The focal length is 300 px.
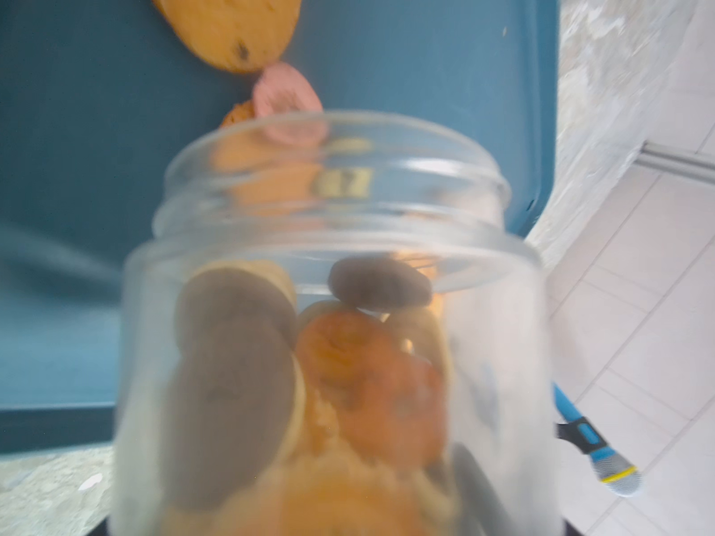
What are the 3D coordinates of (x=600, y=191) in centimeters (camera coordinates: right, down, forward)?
(42.5, -12.4, 57.1)

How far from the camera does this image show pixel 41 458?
10.3 centimetres

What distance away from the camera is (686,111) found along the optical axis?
52.5 cm

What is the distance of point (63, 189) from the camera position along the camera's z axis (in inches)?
2.78

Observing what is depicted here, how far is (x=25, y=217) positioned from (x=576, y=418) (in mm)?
677

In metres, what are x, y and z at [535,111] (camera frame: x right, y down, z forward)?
(0.123, -0.102, 0.226)

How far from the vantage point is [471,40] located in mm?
147

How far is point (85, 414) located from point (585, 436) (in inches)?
25.28

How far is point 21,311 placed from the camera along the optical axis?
0.076m

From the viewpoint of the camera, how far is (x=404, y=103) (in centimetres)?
13.7

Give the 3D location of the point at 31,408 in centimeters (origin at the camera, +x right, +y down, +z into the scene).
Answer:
(-11.0, 4.4, 9.1)

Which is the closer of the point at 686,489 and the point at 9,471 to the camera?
the point at 9,471

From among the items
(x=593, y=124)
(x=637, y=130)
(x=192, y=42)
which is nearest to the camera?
(x=192, y=42)

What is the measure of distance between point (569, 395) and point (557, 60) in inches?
25.51

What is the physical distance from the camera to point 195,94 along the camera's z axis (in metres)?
0.082

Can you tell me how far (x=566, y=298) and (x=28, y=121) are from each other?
0.811 meters

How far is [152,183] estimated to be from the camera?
0.277 feet

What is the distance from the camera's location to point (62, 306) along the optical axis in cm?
8.2

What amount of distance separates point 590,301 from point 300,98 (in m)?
0.757

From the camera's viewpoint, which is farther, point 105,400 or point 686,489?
point 686,489

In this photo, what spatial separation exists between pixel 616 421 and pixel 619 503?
0.135m

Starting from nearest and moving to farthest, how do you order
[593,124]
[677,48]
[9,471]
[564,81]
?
[9,471]
[564,81]
[593,124]
[677,48]

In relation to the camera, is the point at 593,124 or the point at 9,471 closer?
the point at 9,471
